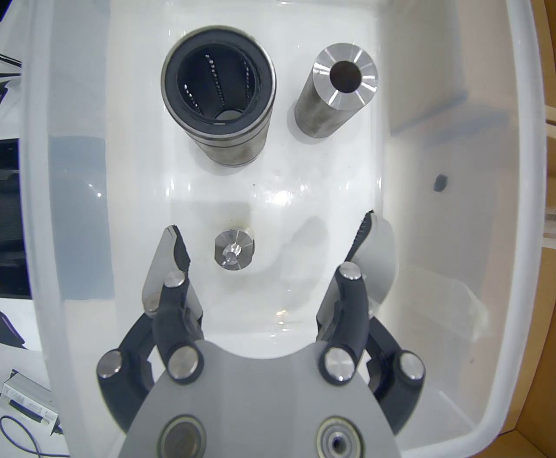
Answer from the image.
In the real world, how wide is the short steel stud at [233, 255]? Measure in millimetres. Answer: 24 millimetres
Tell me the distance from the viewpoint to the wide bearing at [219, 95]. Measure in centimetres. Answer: 13.1 centimetres
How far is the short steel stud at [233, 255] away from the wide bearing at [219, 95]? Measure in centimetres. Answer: 10.1 centimetres
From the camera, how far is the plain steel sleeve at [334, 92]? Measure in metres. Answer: 0.112 metres
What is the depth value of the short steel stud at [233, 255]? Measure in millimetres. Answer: 119 millimetres
